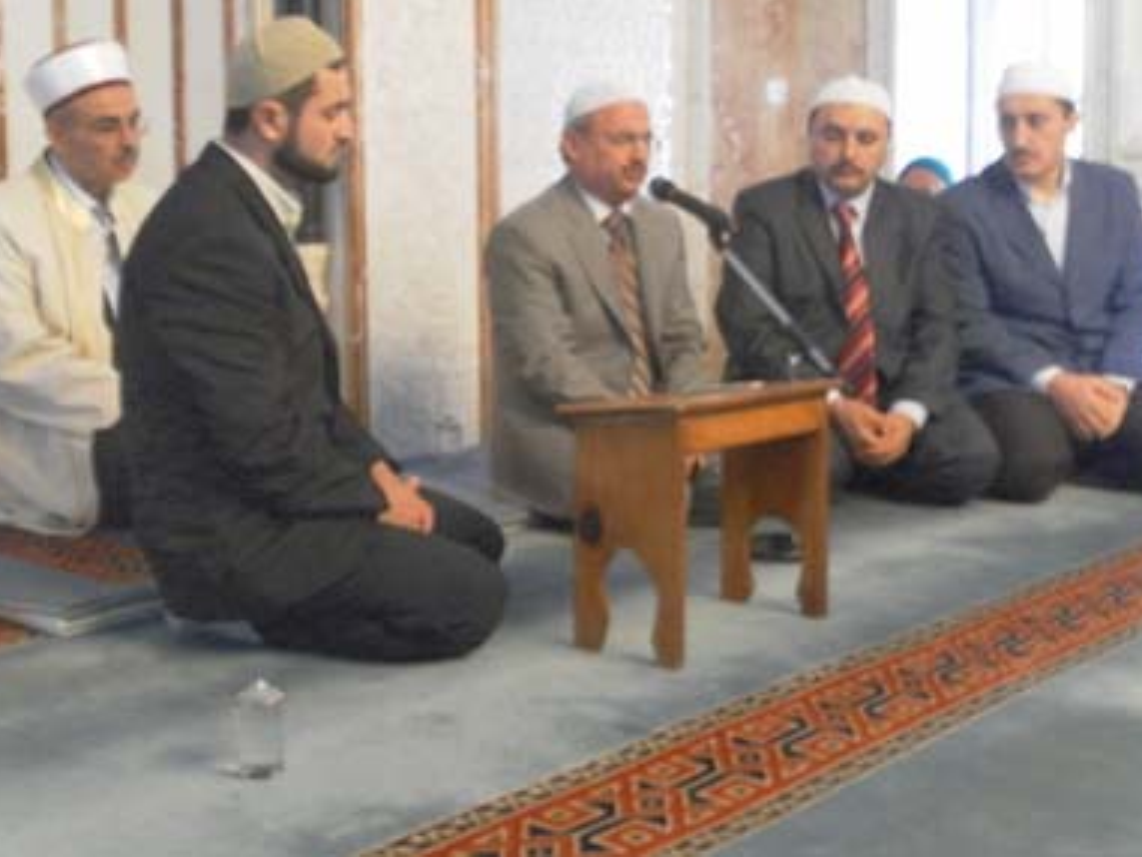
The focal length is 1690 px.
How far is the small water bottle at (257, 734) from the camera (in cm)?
197.0
